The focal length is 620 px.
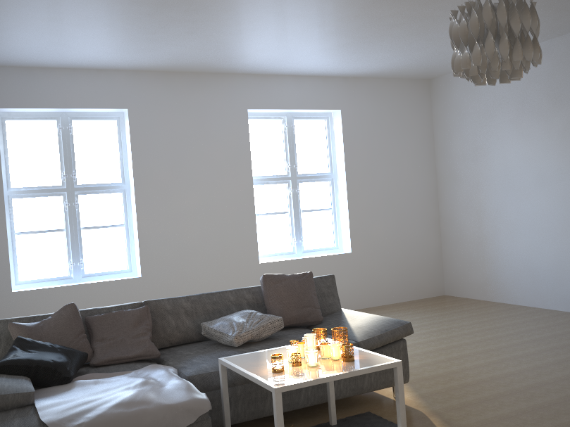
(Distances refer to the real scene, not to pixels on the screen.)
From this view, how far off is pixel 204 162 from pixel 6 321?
3.26 metres

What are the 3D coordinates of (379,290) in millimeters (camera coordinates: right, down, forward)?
(1155, 948, 7617)

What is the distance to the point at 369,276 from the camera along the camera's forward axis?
756cm

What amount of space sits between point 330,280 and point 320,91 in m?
3.25

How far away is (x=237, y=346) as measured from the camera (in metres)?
3.79

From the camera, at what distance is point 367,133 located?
760 centimetres

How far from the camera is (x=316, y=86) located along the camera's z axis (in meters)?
7.30

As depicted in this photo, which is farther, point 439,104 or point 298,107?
point 439,104

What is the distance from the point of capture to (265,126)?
7.28 m

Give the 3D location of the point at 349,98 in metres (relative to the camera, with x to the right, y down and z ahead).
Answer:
(0.78, -1.38, 7.50)

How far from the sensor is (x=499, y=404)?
147 inches

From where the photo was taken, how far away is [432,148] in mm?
8032

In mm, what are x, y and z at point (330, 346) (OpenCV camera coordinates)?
(227, 659, 3082)

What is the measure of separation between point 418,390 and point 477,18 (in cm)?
259

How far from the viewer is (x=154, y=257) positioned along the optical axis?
6.42m

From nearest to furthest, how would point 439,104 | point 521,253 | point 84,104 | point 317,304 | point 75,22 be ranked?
point 317,304 → point 75,22 → point 84,104 → point 521,253 → point 439,104

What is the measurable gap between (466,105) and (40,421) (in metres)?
6.16

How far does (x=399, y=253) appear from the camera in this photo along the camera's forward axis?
7763mm

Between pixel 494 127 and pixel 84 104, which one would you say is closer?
pixel 84 104

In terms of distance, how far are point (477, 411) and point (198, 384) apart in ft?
5.38

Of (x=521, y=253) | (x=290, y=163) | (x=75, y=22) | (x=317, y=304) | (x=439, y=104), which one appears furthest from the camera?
(x=439, y=104)

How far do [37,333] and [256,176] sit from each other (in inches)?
152

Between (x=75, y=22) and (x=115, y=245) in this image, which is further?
(x=115, y=245)
